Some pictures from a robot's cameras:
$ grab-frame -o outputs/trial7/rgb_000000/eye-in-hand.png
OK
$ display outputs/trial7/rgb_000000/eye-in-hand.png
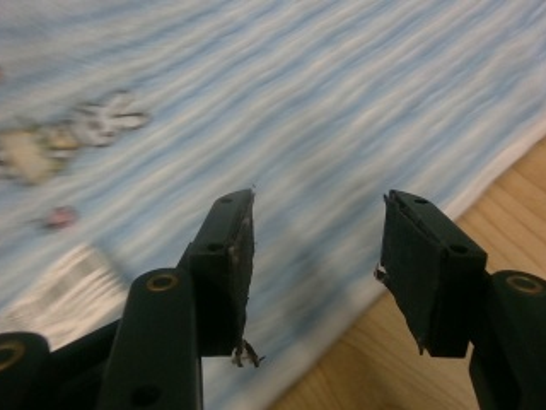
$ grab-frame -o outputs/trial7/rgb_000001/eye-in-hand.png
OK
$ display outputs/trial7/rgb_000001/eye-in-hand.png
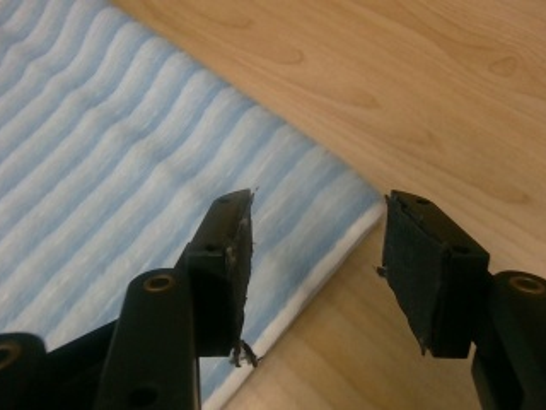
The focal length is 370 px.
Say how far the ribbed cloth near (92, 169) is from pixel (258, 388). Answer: approx. 14.0 centimeters
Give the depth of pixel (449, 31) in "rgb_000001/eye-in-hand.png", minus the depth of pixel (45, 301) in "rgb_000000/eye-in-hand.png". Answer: 6.2 centimeters
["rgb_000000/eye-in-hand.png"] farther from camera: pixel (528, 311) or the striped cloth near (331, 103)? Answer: the striped cloth near (331, 103)
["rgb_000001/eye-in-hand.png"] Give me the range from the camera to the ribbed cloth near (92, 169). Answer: approx. 20.3 centimeters
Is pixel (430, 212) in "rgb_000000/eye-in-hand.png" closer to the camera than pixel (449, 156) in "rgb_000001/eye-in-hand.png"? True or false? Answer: true
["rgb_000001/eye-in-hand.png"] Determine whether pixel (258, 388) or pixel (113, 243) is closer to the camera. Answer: pixel (258, 388)
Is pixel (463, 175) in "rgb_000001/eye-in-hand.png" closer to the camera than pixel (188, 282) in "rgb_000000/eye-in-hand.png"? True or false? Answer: false
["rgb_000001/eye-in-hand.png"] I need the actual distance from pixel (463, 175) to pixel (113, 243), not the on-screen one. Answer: approx. 17.4 centimeters
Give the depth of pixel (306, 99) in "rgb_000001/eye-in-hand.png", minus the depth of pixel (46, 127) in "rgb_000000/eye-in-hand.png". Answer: 2.9 centimeters
